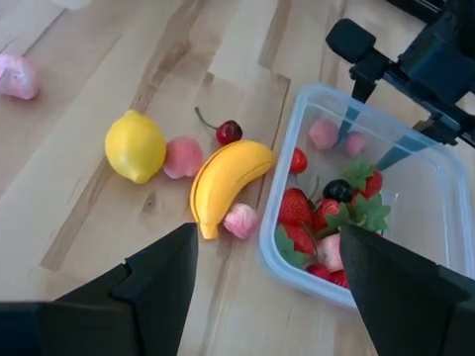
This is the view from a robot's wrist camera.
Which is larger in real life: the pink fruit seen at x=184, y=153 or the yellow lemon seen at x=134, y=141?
the yellow lemon
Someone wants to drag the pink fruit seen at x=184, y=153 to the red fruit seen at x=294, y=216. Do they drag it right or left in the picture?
right
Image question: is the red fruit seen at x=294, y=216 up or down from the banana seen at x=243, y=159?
down
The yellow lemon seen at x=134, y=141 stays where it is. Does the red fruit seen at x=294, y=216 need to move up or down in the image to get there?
up
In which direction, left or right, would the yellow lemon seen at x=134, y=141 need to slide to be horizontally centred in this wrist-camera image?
right
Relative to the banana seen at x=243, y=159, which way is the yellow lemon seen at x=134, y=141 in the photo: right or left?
left
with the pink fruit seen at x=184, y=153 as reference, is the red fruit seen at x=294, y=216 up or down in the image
down
